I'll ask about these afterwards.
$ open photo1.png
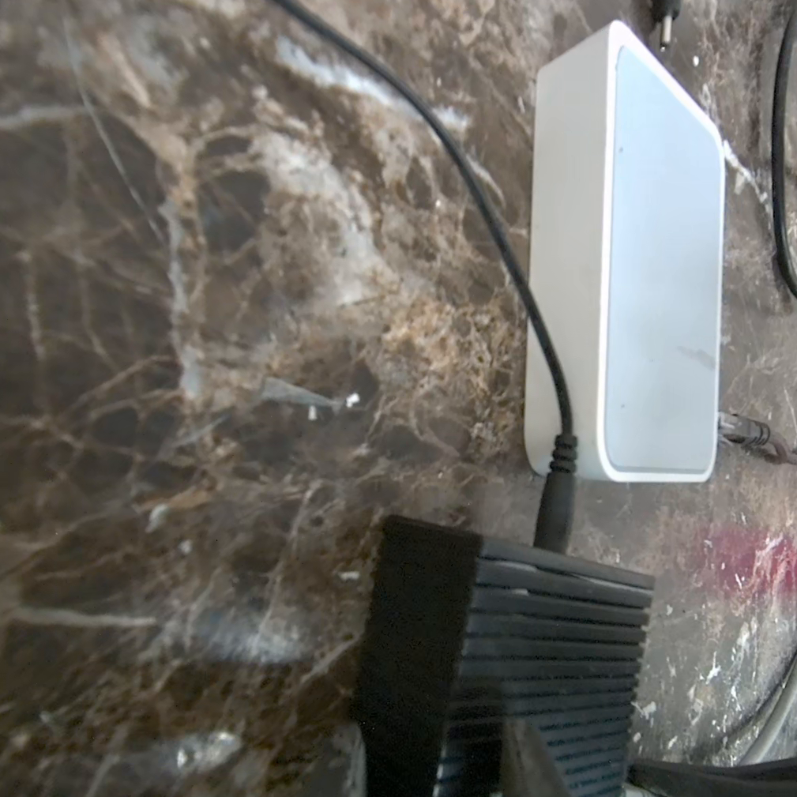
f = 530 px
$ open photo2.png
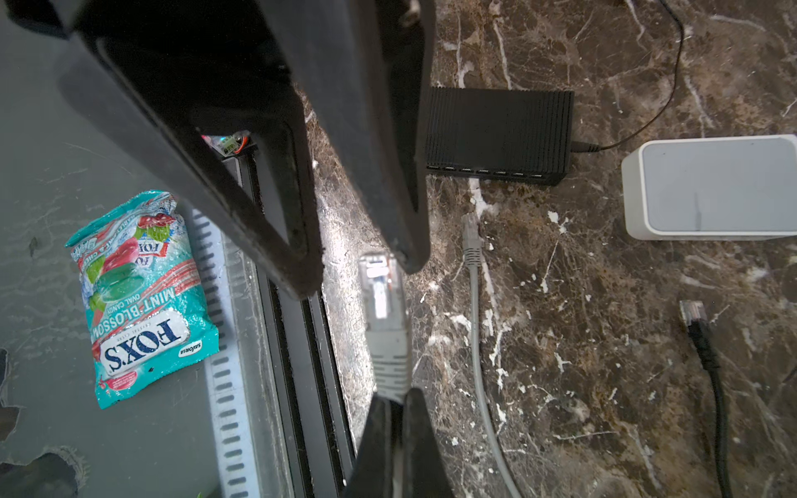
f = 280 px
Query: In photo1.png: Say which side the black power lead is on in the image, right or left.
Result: right
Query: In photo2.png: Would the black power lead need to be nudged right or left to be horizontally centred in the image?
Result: left
